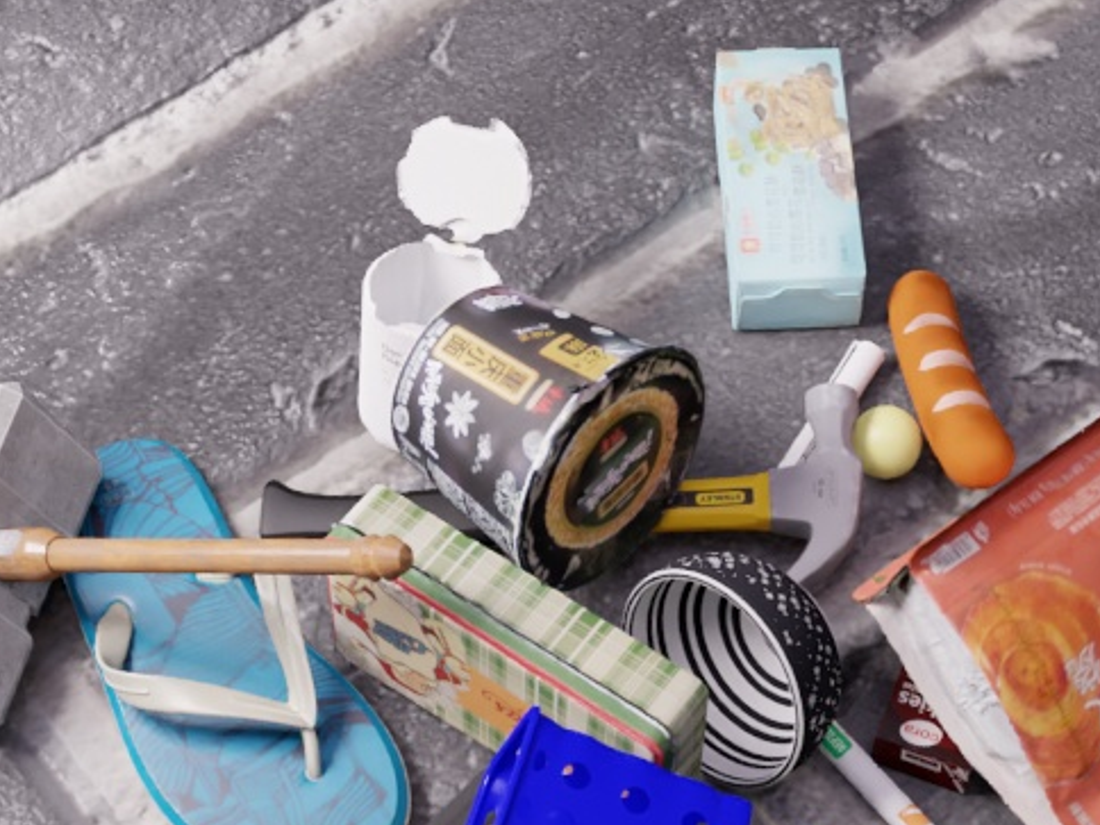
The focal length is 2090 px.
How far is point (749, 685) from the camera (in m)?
1.015
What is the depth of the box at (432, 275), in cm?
111.7
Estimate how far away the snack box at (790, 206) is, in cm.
121.5
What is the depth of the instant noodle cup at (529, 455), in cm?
105.0
